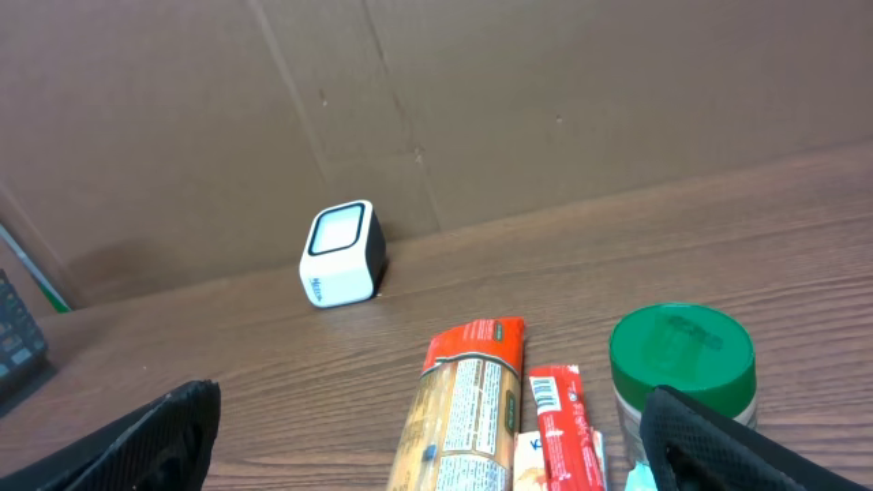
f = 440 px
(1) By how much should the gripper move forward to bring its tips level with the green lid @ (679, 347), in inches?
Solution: Depth-wise, along the approach, the green lid @ (679, 347) lies in front of the fingers by 4.3in.
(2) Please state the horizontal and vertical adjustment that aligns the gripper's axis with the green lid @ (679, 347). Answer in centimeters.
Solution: The alignment correction needed for the green lid @ (679, 347) in the gripper's frame is 12.4cm right and 6.8cm down.
